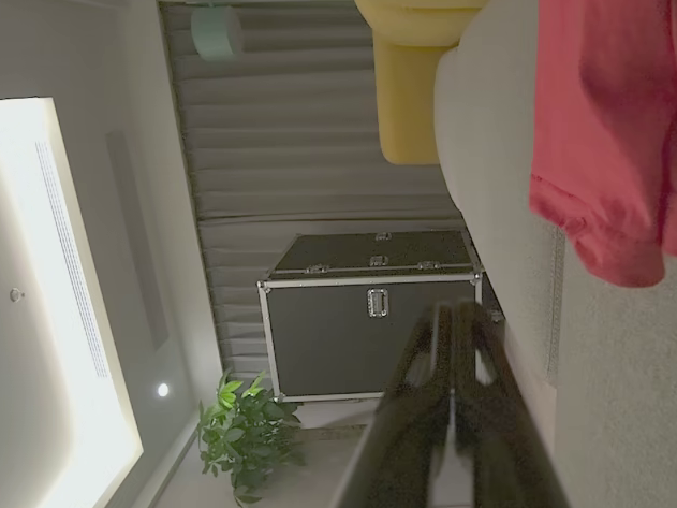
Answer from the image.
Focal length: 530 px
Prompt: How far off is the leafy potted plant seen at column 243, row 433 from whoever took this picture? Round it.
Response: 344 cm

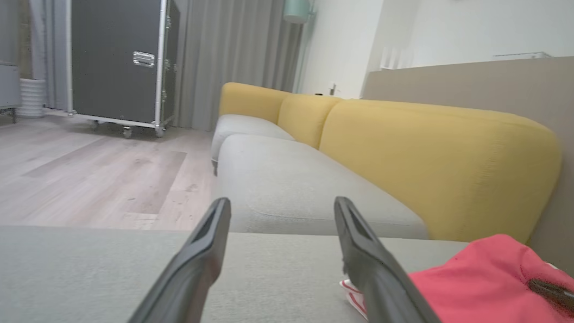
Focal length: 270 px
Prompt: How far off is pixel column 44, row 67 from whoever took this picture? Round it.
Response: 289 cm

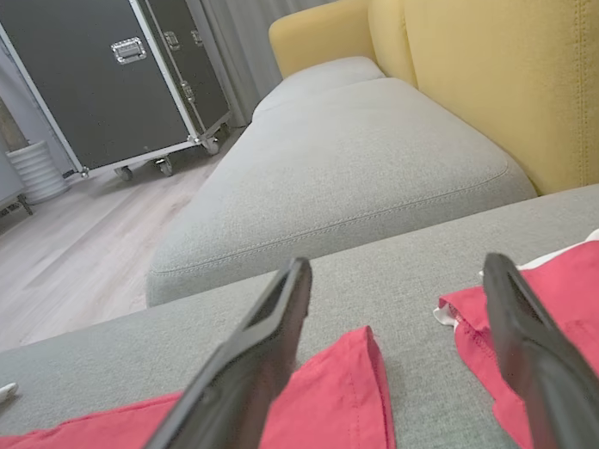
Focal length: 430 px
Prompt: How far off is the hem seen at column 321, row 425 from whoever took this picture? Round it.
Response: 21 cm

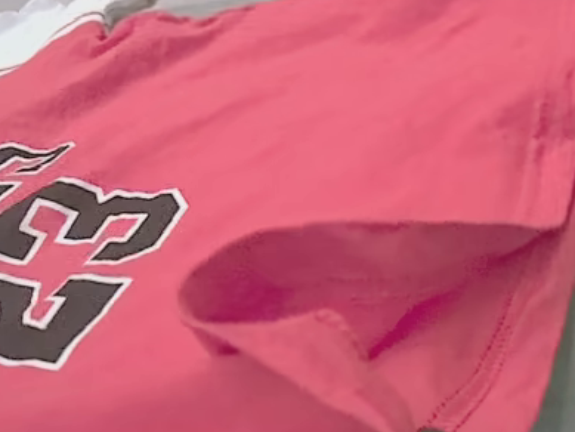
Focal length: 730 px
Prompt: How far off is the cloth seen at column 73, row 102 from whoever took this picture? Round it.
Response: 37 cm

